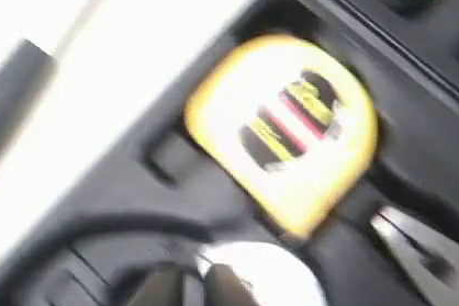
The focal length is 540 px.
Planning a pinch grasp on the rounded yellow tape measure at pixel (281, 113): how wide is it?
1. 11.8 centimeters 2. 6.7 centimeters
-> 2. 6.7 centimeters
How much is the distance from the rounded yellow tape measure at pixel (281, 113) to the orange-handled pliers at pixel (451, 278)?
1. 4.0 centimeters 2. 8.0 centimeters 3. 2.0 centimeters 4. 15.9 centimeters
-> 2. 8.0 centimeters
